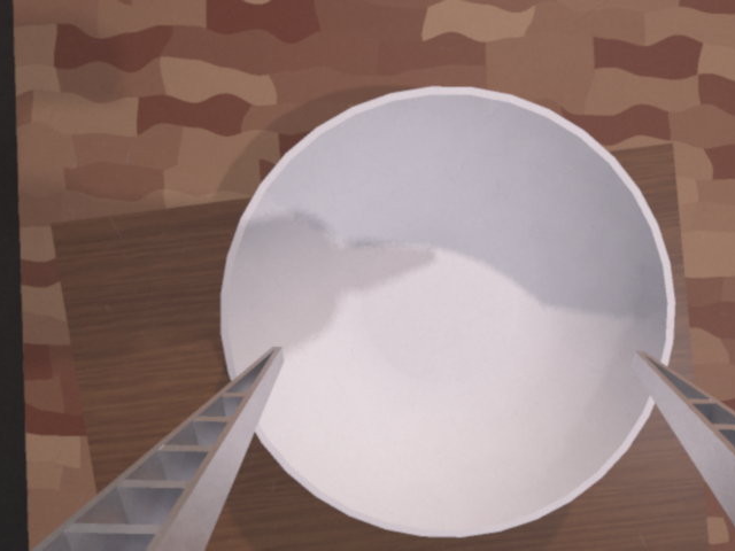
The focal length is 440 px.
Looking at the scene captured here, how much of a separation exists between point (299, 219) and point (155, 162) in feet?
0.287

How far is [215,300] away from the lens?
23.5cm

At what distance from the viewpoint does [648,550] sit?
0.715ft

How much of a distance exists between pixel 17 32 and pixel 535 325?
0.295 metres

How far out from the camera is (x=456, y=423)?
216mm

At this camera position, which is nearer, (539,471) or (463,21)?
(539,471)

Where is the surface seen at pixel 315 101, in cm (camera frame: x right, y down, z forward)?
(-2.5, -8.6, 22.3)

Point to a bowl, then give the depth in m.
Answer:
[448, 310], 0.218 m

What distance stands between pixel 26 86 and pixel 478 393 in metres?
0.273

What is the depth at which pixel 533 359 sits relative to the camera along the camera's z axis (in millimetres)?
212

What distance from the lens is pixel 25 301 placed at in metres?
0.246

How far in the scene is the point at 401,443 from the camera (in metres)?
0.212

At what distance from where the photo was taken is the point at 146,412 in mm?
242

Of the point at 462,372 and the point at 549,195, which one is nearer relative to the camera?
the point at 549,195

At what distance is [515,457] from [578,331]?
0.217 ft

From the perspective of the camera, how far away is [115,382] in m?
0.243

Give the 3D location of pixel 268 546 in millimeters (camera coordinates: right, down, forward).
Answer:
(-51, 143, 240)
